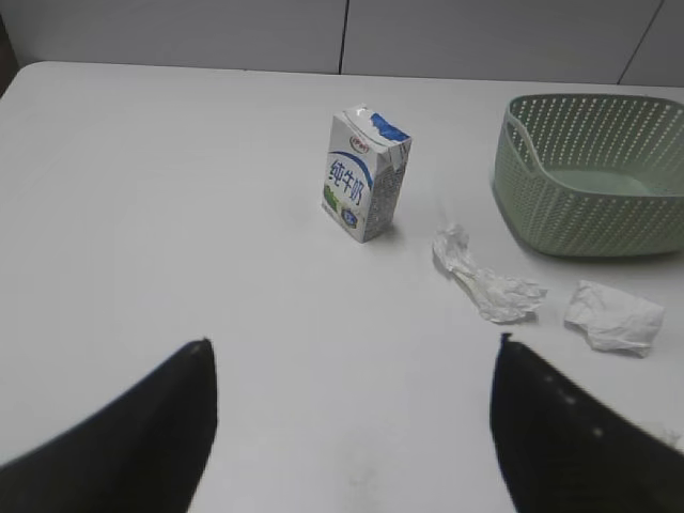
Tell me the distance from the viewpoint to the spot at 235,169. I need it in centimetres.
53.0 centimeters
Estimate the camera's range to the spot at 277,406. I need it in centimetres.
35.3 centimeters
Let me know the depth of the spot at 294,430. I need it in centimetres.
34.3 centimeters
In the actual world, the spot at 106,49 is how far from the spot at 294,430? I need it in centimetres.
54.8 centimeters
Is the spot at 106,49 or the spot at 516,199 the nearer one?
the spot at 516,199
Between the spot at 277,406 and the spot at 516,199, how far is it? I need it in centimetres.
27.5 centimeters
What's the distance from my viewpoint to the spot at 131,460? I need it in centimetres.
7.6 centimeters
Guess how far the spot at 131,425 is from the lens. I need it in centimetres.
8.2 centimeters
